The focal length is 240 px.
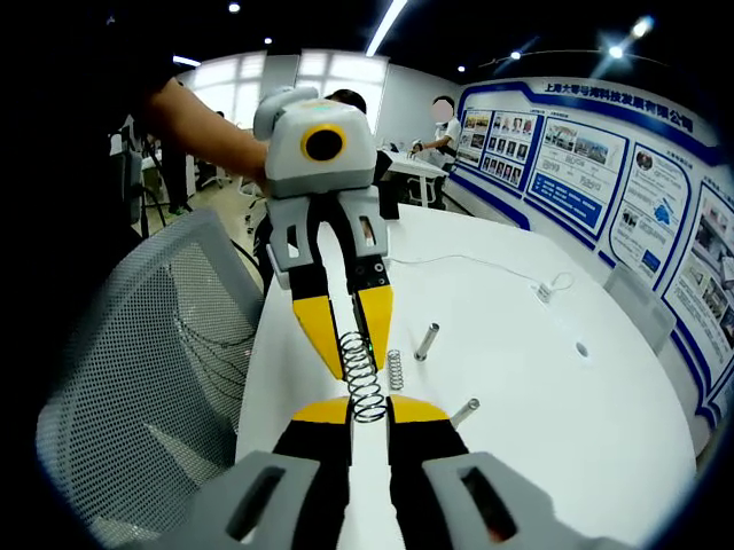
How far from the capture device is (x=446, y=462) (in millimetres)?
51

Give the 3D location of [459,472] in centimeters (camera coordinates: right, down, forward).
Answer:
(2.3, 4.9, 4.6)

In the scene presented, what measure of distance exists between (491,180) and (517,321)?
3464mm

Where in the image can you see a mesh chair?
(150, 345)

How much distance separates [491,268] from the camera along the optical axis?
1.816 ft

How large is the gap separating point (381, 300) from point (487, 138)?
405.7cm

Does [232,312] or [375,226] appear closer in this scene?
[375,226]

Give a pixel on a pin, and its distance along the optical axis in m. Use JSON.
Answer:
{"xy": [424, 342], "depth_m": 0.283}

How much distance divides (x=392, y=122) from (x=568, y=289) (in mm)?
4448

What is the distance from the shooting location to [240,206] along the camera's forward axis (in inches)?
101.40

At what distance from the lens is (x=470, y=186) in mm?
3633

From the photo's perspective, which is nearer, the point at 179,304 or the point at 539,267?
the point at 179,304

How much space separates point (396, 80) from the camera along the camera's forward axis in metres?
3.299

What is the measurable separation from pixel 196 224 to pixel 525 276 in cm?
71.5

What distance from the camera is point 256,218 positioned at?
7.502 feet

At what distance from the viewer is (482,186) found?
329.9 centimetres

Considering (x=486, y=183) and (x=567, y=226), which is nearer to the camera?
(x=567, y=226)

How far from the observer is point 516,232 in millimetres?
904

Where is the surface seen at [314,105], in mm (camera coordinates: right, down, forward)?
(-36, -114, 121)
